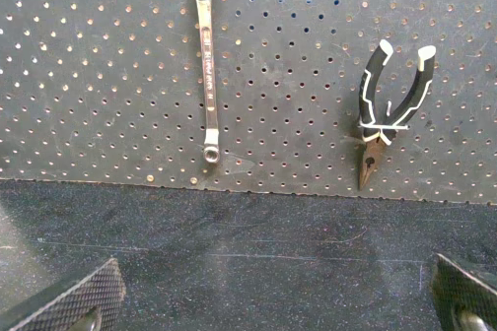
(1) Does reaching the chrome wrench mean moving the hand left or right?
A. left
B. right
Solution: A.
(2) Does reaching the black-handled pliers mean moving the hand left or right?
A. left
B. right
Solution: B.
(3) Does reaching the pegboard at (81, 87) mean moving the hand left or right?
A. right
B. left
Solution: B.
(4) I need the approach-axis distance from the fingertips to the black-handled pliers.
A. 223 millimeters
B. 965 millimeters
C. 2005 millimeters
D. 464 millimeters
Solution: A.
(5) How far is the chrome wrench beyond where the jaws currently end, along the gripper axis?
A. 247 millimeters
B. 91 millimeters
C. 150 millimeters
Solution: A.
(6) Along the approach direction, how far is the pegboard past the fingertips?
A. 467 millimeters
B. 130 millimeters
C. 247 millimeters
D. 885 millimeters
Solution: C.
